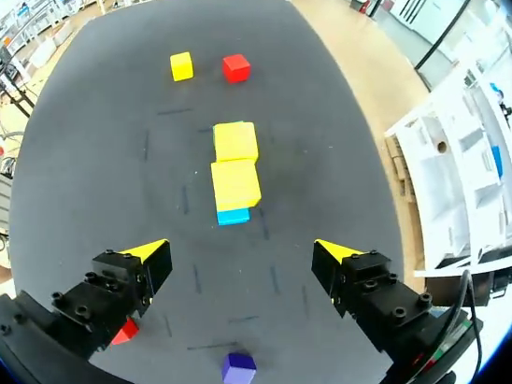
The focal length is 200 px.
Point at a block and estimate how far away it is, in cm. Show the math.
Pixel: (235, 142)
Endpoints: (214, 144), (256, 140)
Size in the image = sqrt((256 - 214)^2 + (144 - 140)^2) = 42 px
True size: about 3.2 cm
Distance = focal length * true size / size in the image = 200 * 3.2 / 42 = 15.2 cm
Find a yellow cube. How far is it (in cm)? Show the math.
Pixel: (235, 182)
Endpoints: (214, 187), (257, 181)
Size in the image = sqrt((257 - 214)^2 + (187 - 181)^2) = 43 px
True size: about 3.0 cm
Distance = focal length * true size / size in the image = 200 * 3.0 / 43 = 14.0 cm
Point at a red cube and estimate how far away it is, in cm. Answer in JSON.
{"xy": [235, 65], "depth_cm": 25.5}
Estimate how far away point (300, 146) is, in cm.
25.7
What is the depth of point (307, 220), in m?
0.23
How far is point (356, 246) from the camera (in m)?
0.22
